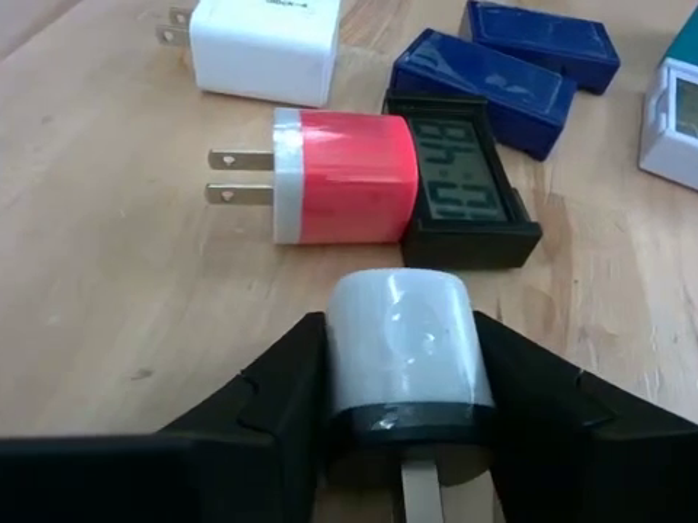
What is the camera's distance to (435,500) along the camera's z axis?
7.5cm

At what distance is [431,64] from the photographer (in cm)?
16.6

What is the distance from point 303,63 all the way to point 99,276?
89 mm

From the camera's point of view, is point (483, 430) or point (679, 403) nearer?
point (483, 430)

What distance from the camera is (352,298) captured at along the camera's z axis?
92mm

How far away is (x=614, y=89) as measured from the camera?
201mm

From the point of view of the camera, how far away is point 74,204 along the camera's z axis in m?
0.132

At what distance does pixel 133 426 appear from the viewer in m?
0.098

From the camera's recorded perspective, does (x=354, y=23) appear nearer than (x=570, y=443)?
No

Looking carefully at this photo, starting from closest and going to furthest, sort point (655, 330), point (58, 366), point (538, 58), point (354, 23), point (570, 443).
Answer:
point (570, 443)
point (58, 366)
point (655, 330)
point (538, 58)
point (354, 23)

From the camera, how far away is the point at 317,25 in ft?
0.496

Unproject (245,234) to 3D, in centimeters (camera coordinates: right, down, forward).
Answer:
(-2.9, -0.7, 13.2)

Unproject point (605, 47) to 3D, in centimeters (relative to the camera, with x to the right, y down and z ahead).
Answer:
(10.4, -8.7, 18.7)

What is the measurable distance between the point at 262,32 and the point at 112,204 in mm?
69

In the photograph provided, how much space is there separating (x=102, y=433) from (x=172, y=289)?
3.6cm

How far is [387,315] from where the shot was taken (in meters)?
0.087

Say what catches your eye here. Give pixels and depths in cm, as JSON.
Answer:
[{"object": "red charger", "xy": [336, 175], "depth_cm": 11.0}, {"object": "white block", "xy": [407, 342], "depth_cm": 8.4}, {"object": "black clock", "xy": [466, 180], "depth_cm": 13.9}]

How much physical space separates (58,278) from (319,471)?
8.0 centimetres
